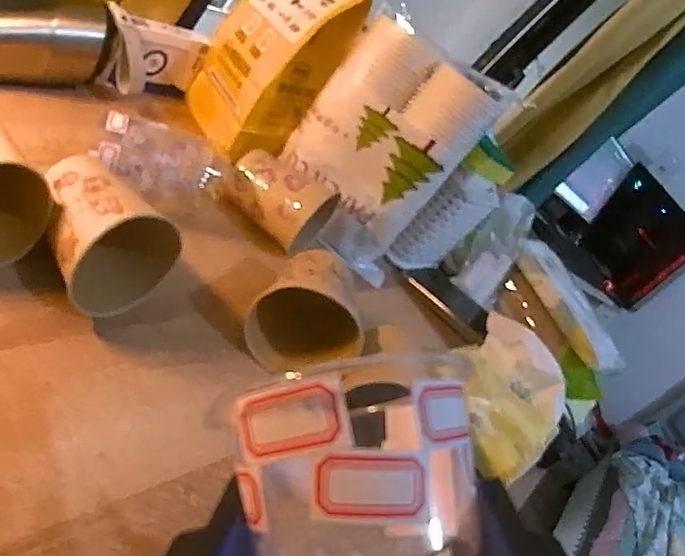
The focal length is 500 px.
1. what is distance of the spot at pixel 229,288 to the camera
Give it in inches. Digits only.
14.3
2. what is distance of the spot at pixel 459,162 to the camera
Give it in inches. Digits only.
17.6
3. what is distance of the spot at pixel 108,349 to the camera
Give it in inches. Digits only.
10.2
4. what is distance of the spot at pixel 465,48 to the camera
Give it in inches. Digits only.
72.8
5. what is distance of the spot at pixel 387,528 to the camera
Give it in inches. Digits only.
3.7
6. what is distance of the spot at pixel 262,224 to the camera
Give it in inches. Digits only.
16.4
